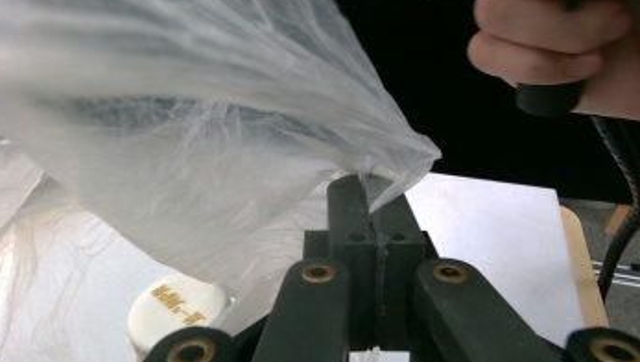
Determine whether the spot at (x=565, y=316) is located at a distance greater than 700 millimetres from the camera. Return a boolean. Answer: false
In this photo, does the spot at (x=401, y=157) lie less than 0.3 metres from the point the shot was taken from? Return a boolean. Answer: true
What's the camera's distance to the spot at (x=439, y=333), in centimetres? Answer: 6.2 centimetres
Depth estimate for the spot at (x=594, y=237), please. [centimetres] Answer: 126.9 centimetres
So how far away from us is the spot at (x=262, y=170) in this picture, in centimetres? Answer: 13.0 centimetres
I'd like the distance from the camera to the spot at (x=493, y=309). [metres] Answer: 0.062 metres
